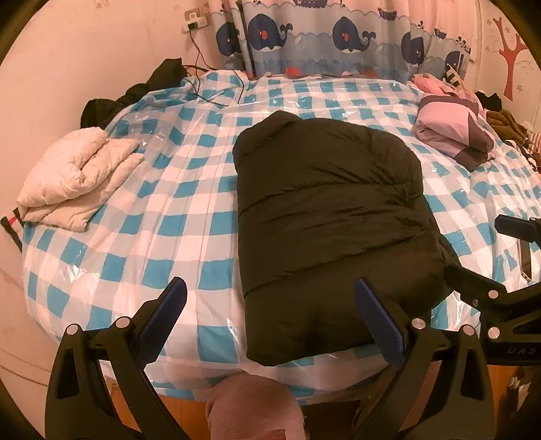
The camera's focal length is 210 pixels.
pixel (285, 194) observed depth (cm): 25
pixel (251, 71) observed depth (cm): 91
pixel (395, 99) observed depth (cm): 66
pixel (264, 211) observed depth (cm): 25
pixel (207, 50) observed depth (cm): 87
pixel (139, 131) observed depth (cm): 53
